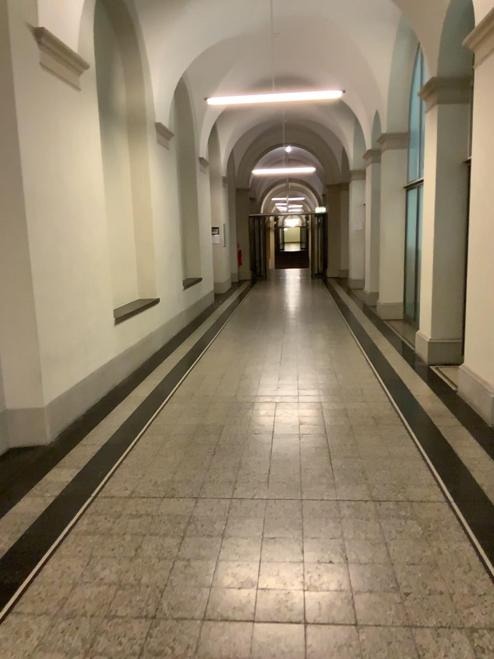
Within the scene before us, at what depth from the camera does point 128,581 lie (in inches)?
94.4

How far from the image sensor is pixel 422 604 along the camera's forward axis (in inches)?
87.0

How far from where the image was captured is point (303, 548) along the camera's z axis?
2619 mm

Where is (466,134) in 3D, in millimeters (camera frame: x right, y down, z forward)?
(1903, -1630, 4695)

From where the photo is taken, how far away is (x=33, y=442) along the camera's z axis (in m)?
4.12

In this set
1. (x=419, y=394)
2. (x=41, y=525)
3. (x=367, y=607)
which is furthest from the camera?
(x=419, y=394)

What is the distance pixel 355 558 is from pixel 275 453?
1299mm

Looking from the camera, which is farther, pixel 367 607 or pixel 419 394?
pixel 419 394

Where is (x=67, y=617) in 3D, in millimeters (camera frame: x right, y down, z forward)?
(-719, 1187, 2178)

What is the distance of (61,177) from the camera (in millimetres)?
4445

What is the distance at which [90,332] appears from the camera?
485 cm

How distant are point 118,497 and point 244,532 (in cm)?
86

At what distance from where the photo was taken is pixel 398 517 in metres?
2.88

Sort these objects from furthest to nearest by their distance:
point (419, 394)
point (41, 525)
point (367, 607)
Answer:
point (419, 394), point (41, 525), point (367, 607)

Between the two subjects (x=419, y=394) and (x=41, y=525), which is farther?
(x=419, y=394)

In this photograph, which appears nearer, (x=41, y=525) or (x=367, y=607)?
(x=367, y=607)

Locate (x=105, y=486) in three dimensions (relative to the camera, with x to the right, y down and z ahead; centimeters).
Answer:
(-86, 101, 334)

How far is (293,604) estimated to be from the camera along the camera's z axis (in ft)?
7.31

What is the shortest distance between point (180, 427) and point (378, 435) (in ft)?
5.03

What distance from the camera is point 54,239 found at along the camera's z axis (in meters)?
4.33

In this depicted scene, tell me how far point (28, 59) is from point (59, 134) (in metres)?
0.62

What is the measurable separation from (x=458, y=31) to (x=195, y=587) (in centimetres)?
456

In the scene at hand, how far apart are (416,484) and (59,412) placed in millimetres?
2772
